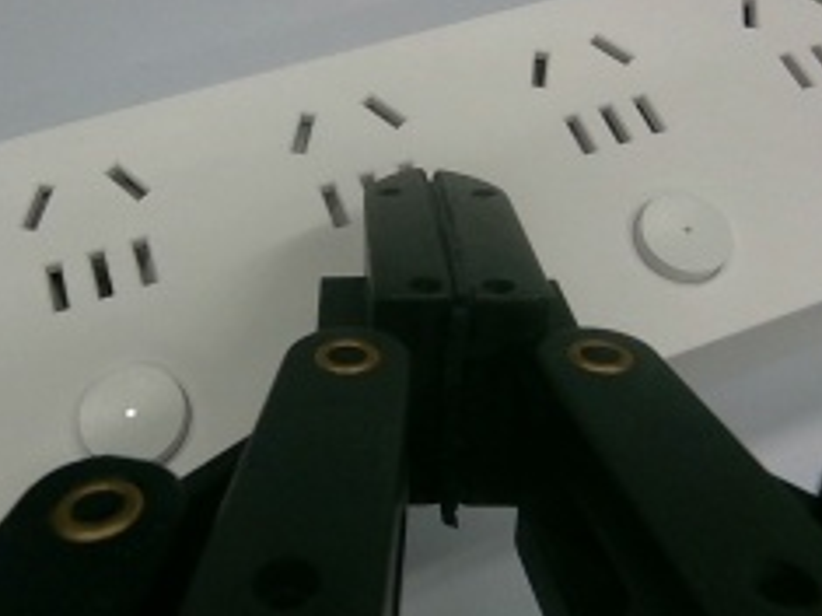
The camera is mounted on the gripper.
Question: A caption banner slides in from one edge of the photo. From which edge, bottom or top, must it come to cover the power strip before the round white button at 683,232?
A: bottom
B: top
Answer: B: top

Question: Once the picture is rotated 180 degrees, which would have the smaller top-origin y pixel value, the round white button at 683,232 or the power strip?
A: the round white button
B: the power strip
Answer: A: the round white button

